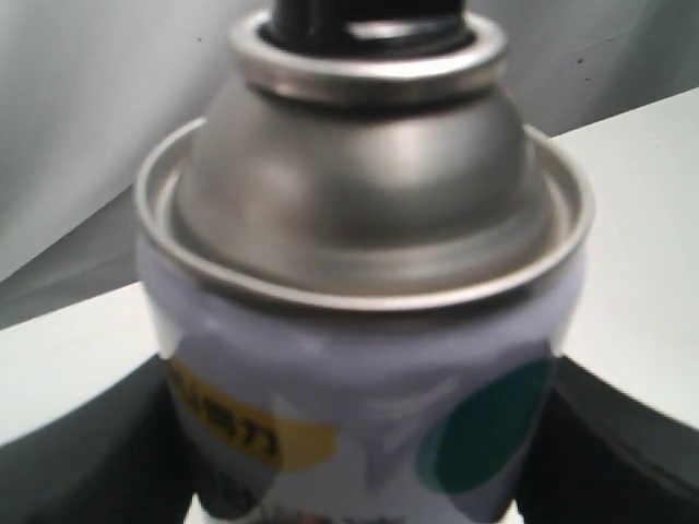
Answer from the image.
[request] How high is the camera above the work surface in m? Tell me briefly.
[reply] It's 0.271 m up.
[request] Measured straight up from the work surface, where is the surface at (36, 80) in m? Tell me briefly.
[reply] It's 0.086 m up.
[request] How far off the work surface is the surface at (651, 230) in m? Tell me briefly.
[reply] Its height is 0.000 m.
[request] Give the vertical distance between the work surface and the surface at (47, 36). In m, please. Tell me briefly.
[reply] It's 0.121 m up.
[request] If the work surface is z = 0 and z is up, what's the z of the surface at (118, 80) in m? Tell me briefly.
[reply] It's 0.061 m up.
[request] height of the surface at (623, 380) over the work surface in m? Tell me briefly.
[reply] It's 0.000 m up.
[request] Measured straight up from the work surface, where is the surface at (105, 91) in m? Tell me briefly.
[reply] It's 0.055 m up.
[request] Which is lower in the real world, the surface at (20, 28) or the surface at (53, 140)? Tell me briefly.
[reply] It's the surface at (53, 140).
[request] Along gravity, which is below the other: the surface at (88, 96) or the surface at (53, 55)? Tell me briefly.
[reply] It's the surface at (88, 96).
